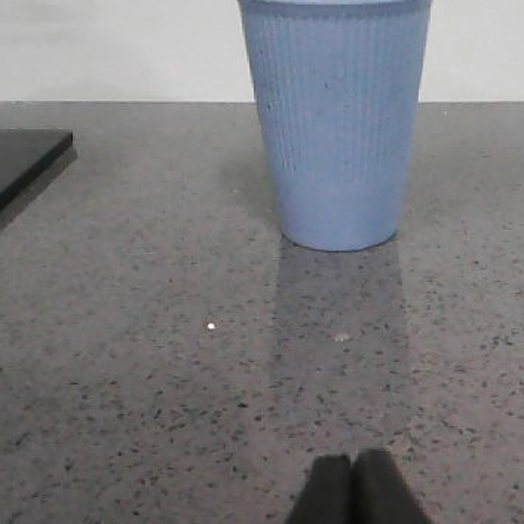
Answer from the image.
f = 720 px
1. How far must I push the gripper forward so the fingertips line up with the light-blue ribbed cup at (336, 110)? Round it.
0.20 m
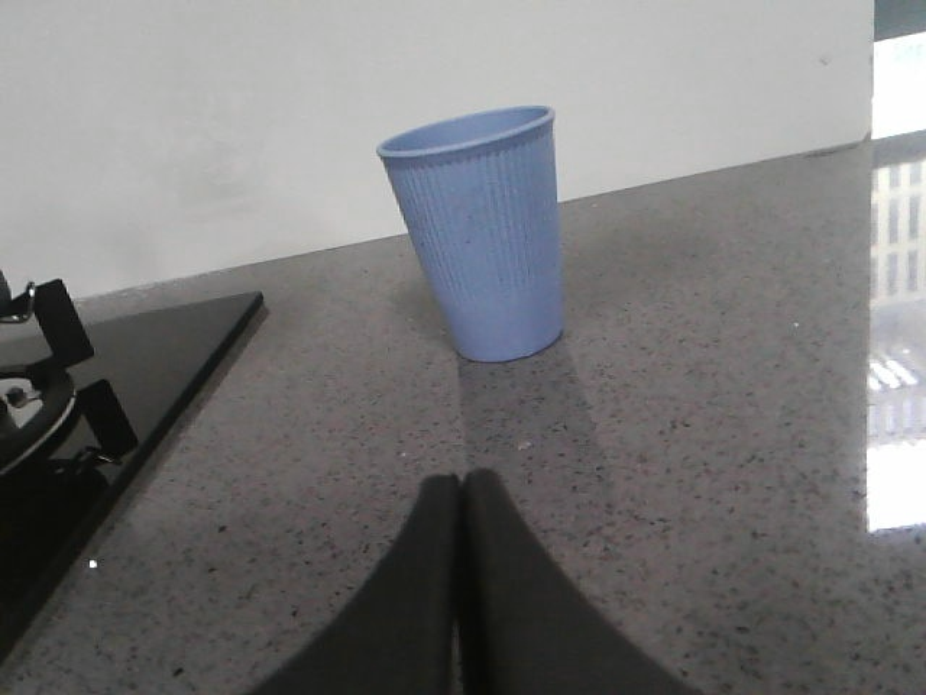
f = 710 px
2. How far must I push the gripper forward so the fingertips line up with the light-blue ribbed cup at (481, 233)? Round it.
0.20 m
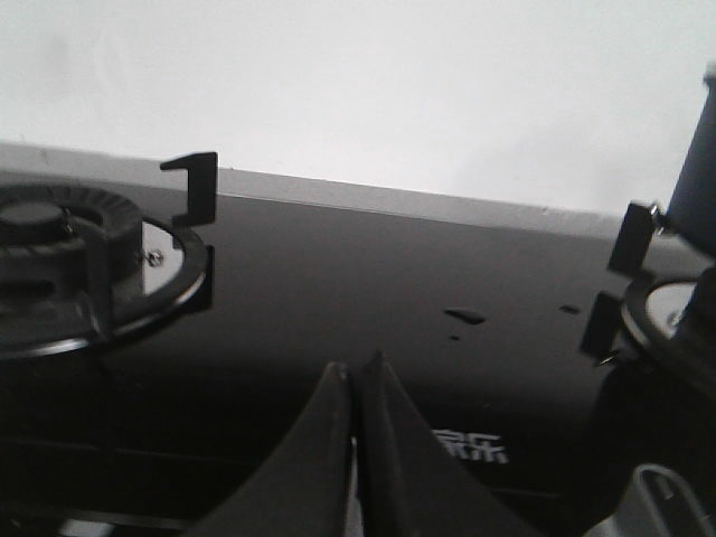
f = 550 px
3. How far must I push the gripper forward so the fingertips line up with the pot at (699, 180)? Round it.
0.18 m
